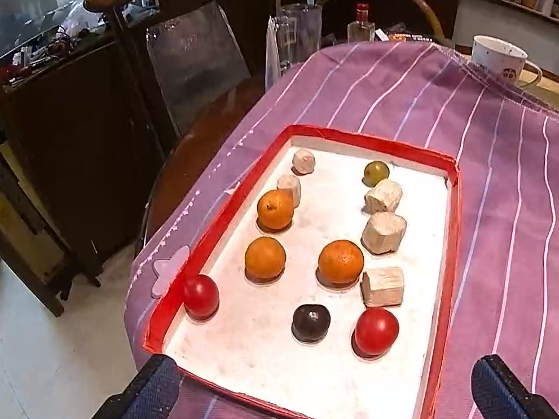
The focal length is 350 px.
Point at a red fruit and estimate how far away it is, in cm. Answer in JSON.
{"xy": [376, 330], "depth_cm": 23.3}
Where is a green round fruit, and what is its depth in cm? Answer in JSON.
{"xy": [376, 170], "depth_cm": 34.9}
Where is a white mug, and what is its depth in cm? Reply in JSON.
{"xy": [501, 57], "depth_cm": 45.1}
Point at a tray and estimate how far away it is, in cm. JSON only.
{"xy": [244, 353], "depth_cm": 24.7}
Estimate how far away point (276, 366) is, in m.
0.241
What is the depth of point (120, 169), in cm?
107.0
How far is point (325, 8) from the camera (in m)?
1.601
